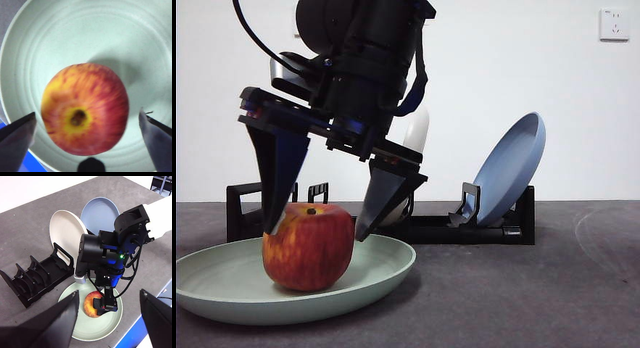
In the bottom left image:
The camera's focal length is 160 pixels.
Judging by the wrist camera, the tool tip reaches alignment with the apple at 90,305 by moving down.
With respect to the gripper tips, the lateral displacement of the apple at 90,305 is 5.6 centimeters left.
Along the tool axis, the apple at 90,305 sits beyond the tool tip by 27.7 centimeters.
